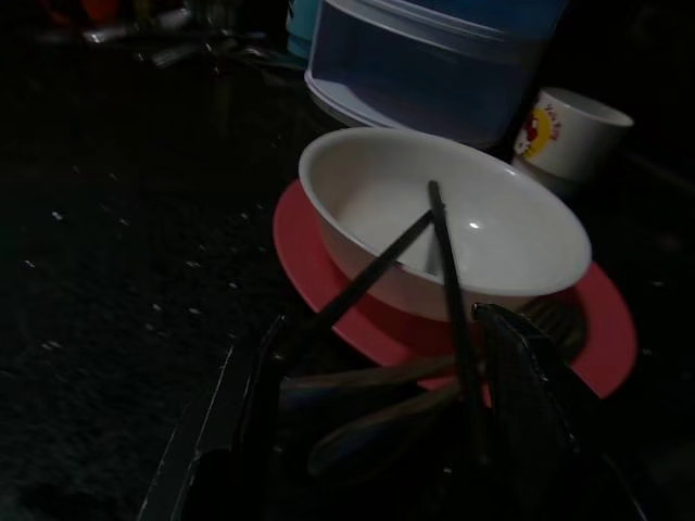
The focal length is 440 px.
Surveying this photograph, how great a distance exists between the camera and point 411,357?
18.6 centimetres

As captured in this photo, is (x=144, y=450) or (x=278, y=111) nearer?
(x=144, y=450)

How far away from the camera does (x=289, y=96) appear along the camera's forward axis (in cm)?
46.0

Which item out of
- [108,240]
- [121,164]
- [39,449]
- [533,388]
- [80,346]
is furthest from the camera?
[121,164]

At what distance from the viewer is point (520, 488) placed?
77mm

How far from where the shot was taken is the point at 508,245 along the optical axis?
0.26 meters

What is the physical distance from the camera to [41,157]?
0.26m

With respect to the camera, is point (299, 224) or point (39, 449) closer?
point (39, 449)

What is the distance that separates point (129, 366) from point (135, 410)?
20 millimetres

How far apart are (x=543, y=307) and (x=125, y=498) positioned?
0.21 m

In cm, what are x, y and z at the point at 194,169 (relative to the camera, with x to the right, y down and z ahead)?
(-10.0, -5.3, 29.1)

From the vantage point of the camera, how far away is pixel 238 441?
0.07m

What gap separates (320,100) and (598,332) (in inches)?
13.25

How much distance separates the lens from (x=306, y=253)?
0.23m

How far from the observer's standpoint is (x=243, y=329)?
18.9cm

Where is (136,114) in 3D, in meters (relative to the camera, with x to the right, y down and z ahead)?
(-0.161, -0.104, 0.337)

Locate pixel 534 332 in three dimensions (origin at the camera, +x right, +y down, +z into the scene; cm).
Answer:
(3.9, 1.7, 9.0)

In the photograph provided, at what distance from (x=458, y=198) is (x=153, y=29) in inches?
16.93

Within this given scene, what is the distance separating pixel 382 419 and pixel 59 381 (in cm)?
11.2

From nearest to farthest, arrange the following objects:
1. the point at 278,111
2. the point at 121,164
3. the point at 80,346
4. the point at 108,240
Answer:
the point at 80,346
the point at 108,240
the point at 121,164
the point at 278,111

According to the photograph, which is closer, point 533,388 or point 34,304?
point 533,388

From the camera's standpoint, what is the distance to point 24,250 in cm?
19.5

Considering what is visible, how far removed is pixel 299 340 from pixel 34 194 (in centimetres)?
19.8
